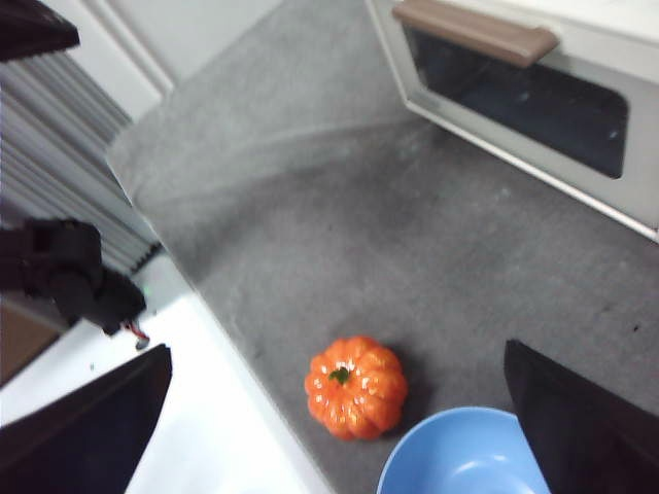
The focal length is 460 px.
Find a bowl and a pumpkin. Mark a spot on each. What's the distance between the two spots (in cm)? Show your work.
Bowl: at (463, 453), depth: about 33.8 cm
Pumpkin: at (355, 386), depth: about 35.8 cm
Difference in the image plane: about 8.8 cm
Depth difference = 35.8 - 33.8 = 2.0 cm
Total distance = sqrt(difference in the image plane^2 + depth difference^2) = sqrt(8.8^2 + 2.0^2) = 9.0 cm
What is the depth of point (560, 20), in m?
0.280
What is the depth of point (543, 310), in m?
0.386
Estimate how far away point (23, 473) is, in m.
0.072
